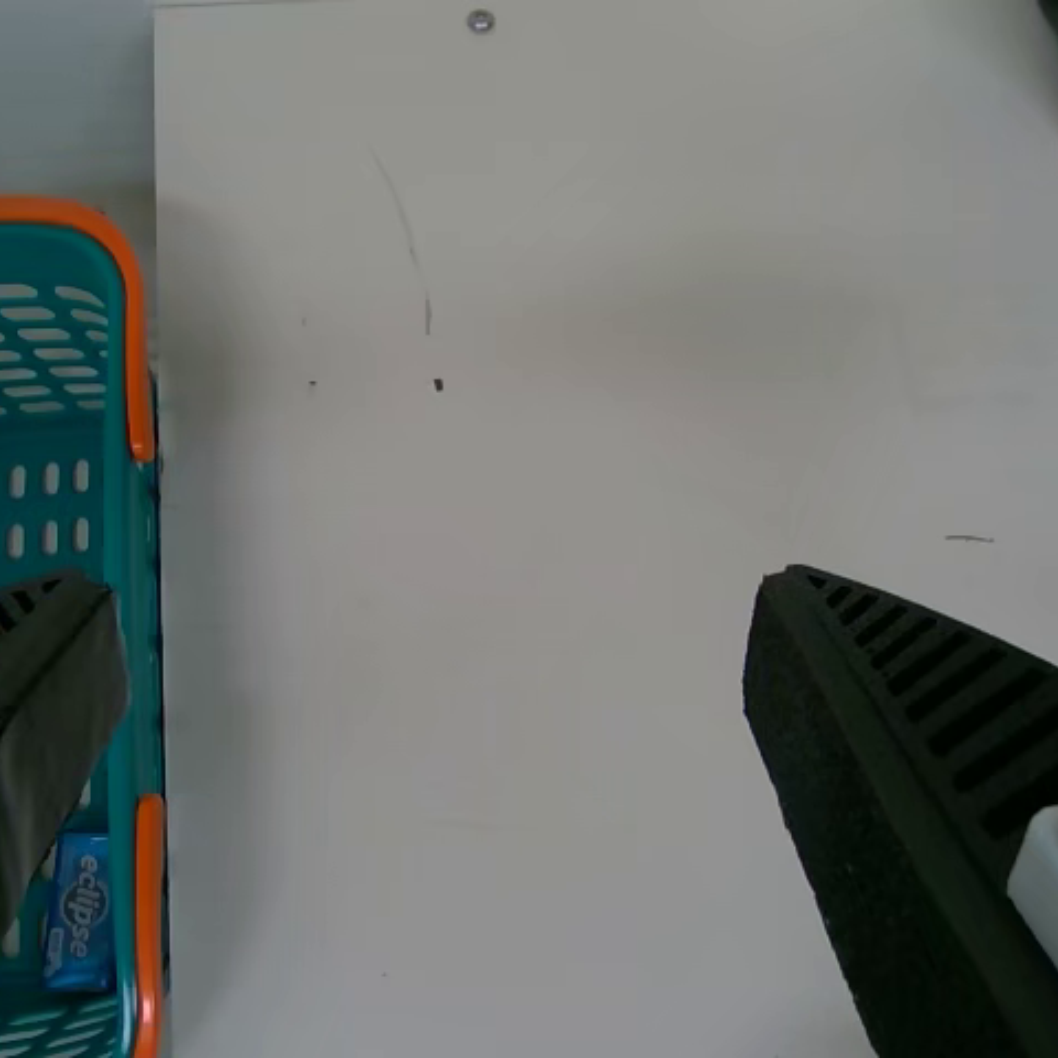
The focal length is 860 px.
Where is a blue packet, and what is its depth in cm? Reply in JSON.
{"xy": [78, 920], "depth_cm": 44.0}
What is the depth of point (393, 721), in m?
0.36
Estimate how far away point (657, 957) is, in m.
0.34
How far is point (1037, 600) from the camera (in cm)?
39.0
